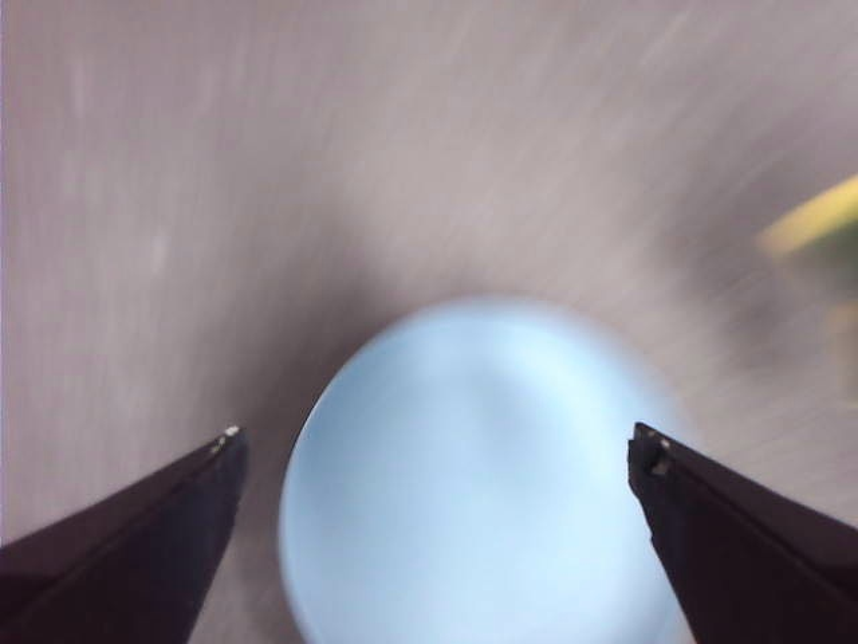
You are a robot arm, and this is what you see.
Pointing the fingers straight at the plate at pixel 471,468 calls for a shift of 0.7 inches to the right and 4.5 inches down.
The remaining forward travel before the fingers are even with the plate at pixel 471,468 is 6.4 inches.
